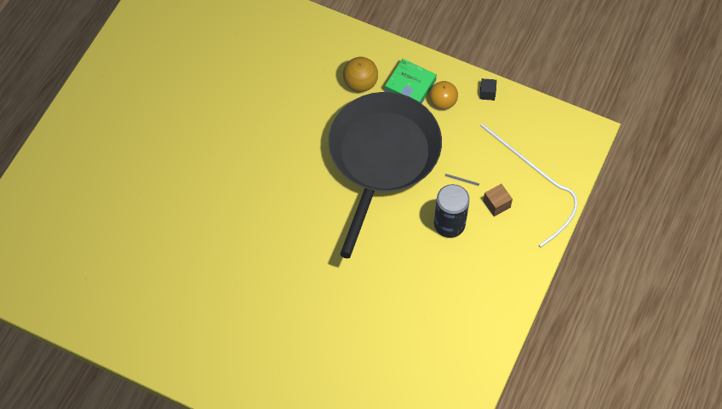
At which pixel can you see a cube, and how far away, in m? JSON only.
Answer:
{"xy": [488, 89], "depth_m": 2.782}

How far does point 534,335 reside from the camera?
127.56 inches

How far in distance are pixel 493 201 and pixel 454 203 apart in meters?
0.126

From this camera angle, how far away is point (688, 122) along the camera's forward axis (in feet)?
11.522

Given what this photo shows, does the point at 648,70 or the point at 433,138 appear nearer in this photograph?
the point at 433,138

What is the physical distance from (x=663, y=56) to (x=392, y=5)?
0.776 meters

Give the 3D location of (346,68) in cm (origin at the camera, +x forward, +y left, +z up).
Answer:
(277.8, 3.2, 29.3)

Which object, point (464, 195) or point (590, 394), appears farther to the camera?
point (590, 394)

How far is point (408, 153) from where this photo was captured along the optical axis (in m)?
2.746

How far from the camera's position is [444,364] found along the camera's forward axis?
100.09 inches

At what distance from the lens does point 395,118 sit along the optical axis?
9.135 feet

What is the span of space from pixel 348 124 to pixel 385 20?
960 millimetres

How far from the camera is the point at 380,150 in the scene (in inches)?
108.27

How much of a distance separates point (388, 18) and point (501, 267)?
1.240 meters

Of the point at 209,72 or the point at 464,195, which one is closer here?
the point at 464,195

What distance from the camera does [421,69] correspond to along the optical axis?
281.1 cm

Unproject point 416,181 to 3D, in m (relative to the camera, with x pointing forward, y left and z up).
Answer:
(2.679, -0.116, 0.049)

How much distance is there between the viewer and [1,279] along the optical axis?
262.4cm
